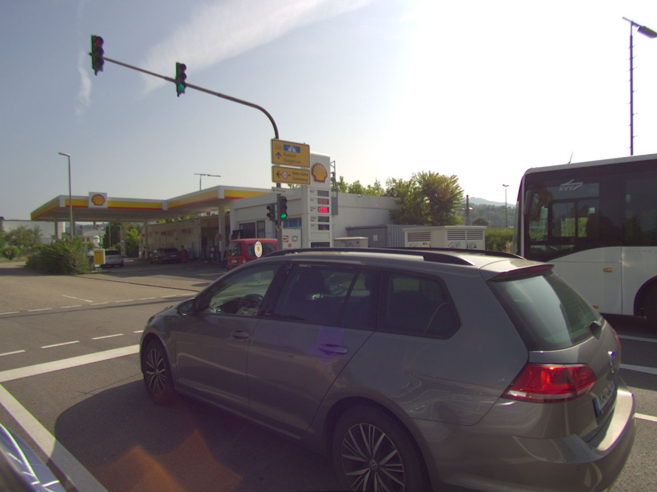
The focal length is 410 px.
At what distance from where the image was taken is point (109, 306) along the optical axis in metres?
10.8

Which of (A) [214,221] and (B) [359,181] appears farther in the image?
(A) [214,221]

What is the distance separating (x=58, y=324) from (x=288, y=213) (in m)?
15.8

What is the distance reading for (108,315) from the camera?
9.36m

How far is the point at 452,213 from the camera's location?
80.8ft

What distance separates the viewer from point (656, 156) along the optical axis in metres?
6.53

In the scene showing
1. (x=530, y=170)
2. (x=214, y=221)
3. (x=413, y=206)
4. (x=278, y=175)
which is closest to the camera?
(x=530, y=170)

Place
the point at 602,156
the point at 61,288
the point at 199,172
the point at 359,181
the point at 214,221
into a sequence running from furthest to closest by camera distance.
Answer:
the point at 199,172 > the point at 214,221 > the point at 359,181 > the point at 61,288 > the point at 602,156

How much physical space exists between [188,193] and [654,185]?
95.2 ft

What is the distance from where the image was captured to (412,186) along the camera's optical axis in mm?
25911

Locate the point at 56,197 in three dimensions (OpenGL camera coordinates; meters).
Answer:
(-20.57, 3.56, -31.73)

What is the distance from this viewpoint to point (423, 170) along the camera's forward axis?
958 inches

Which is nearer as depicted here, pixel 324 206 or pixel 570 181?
pixel 570 181

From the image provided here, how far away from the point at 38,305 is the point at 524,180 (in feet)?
40.5

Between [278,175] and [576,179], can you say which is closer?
[576,179]

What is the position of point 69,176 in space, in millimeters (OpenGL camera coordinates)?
(-18470, 4867, -29936)

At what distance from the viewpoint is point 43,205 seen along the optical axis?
3668 cm

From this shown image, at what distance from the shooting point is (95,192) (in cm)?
3155

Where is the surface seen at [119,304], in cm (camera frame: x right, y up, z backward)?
(-565, -153, -1131)

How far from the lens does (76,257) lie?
27620 millimetres

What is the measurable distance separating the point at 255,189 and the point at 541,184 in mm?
23489

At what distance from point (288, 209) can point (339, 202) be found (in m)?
2.95

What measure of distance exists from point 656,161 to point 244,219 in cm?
2370
